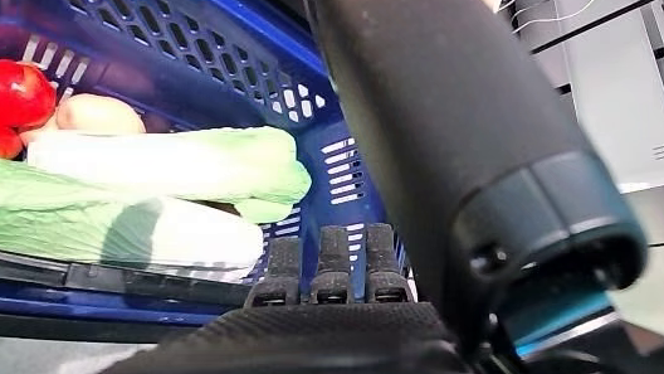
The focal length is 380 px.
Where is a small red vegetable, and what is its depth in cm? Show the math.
Position in the image: (10, 92)
Opposite edges: (15, 62), (15, 127)
Apparent size = 127 − 62 = 65 px
True size ≈ 6.9 cm
Depth = focal length × true size ÷ apparent size = 380 × 6.9 ÷ 65 = 40.3 cm
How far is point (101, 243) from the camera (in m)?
0.412
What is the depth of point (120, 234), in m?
0.426
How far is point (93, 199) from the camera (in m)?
0.403
